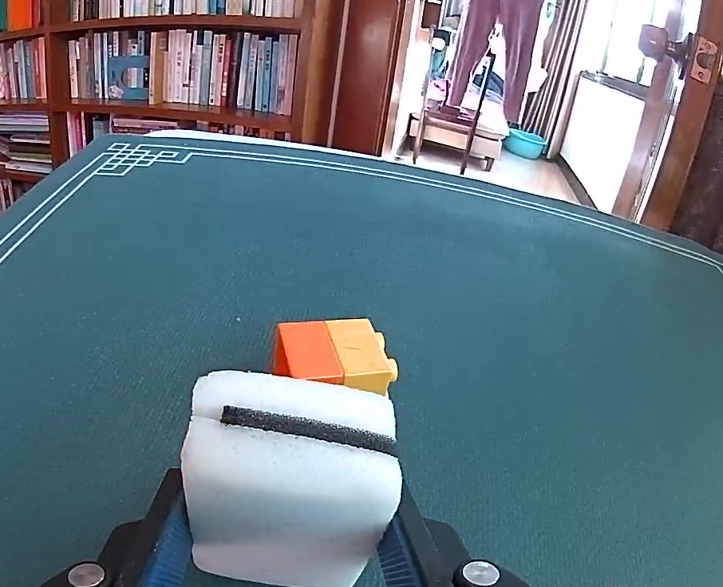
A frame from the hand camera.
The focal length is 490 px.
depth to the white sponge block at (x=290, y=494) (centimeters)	9
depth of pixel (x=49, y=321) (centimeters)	21
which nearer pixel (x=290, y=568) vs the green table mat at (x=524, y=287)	pixel (x=290, y=568)
